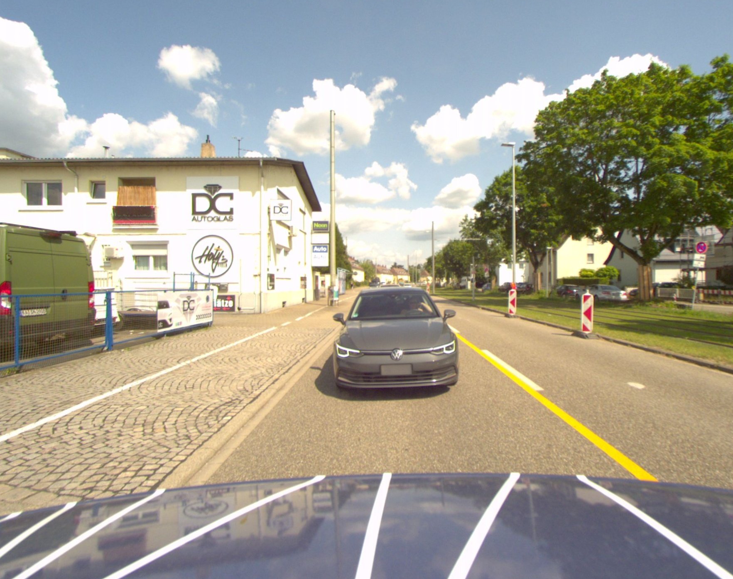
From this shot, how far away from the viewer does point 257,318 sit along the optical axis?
56.4 ft

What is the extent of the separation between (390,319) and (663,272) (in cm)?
4508

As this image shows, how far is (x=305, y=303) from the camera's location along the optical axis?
26.4 meters

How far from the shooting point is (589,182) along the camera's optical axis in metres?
21.9

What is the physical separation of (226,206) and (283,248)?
3.80 metres

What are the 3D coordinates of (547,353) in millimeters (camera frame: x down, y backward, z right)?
(1426, -8266, 4098)

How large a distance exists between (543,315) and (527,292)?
81.1 feet

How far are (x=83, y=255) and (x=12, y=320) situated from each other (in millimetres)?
2089

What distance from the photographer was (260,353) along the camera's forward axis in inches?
348

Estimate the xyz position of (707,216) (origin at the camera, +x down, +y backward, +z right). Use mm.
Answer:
(-4499, -21828, 20859)

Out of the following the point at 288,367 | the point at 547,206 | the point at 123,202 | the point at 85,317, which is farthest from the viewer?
the point at 547,206

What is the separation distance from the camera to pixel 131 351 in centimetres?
919

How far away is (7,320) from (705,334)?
687 inches

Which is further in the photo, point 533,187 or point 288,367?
point 533,187

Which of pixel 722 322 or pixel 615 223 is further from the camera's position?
pixel 615 223

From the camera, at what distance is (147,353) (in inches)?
354

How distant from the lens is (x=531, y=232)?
1402 inches

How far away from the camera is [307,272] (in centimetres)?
2731

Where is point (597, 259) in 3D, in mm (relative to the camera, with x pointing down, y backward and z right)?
(-4761, -57530, 36706)

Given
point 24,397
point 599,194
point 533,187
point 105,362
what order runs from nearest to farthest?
1. point 24,397
2. point 105,362
3. point 599,194
4. point 533,187

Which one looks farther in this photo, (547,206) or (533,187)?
(547,206)

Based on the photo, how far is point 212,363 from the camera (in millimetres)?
7772

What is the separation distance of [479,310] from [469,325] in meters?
8.08
